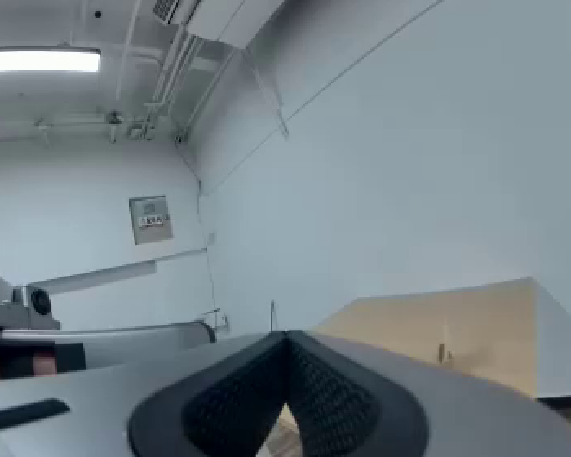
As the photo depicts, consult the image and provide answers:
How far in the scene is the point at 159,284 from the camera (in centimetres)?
252.1

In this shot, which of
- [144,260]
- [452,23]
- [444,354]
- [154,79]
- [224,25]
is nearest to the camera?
[444,354]

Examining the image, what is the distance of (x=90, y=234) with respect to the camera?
7.168 ft

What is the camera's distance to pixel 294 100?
1.627 metres

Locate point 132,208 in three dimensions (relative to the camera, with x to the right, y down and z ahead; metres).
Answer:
(-1.702, -0.215, 2.485)

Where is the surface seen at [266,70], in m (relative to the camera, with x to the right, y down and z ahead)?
(-0.152, -1.283, 1.788)

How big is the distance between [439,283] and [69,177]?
11.077ft

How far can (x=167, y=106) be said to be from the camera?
2370 mm

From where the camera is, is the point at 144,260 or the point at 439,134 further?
the point at 144,260

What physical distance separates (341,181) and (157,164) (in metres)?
2.327

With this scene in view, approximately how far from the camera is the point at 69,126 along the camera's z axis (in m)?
2.077

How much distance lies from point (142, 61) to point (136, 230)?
5.639 ft

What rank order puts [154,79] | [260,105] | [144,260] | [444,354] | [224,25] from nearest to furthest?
[444,354] → [224,25] → [260,105] → [154,79] → [144,260]

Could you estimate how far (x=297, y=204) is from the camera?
1.770m

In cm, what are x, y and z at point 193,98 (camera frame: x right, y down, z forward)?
(-103.4, -144.8, 245.6)

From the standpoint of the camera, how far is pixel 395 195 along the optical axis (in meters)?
1.234

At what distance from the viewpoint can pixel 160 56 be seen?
177.6 cm

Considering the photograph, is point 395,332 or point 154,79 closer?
point 395,332

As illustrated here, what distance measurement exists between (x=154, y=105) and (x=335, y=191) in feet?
6.683

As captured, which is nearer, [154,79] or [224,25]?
[224,25]

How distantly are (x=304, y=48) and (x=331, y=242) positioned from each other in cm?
135.9

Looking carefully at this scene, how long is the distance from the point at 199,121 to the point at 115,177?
1.178m

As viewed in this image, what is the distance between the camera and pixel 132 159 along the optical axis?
256.5cm
